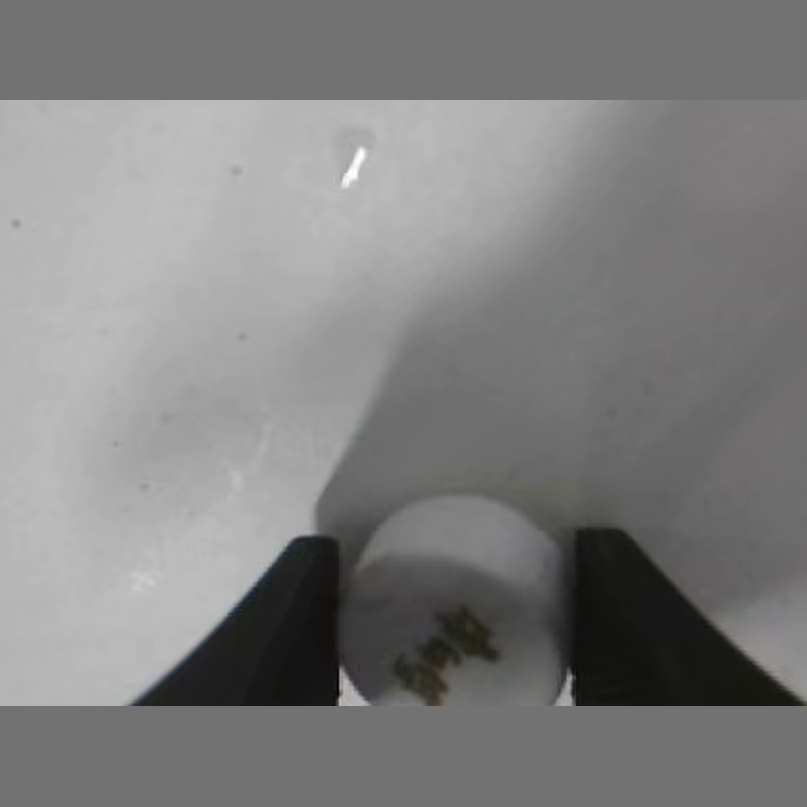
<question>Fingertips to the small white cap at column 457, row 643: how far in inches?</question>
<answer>0.6 inches away.</answer>
